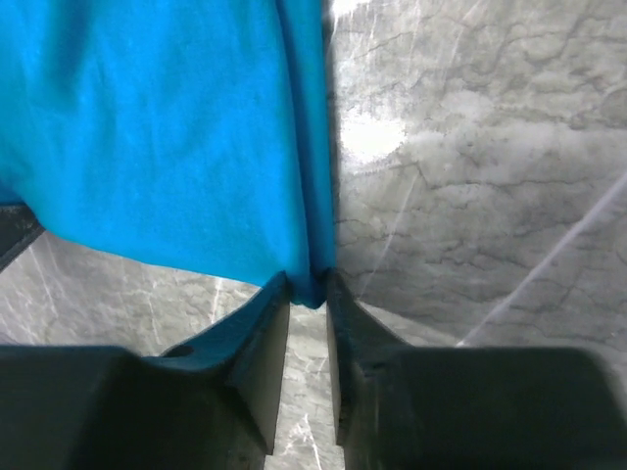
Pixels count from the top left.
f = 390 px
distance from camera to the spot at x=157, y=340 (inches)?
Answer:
Estimated at 10.4in.
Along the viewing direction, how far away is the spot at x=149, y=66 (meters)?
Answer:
I'd say 0.126m.
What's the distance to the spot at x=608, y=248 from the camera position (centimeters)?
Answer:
Roughly 9.6cm.
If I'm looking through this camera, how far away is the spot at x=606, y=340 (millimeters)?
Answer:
Approximately 108mm.
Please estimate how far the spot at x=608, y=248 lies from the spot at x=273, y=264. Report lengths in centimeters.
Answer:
roughly 10.3cm
